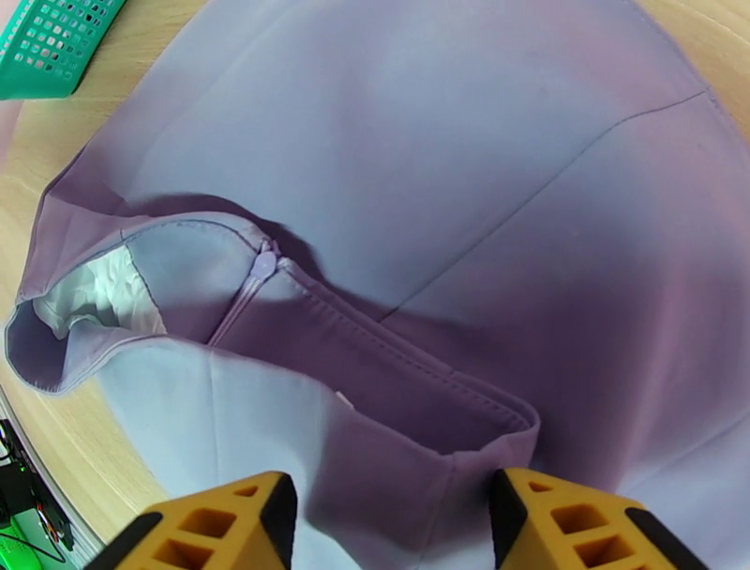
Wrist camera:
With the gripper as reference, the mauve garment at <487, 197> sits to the right.
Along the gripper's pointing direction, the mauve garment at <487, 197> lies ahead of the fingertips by 7.5 centimetres.
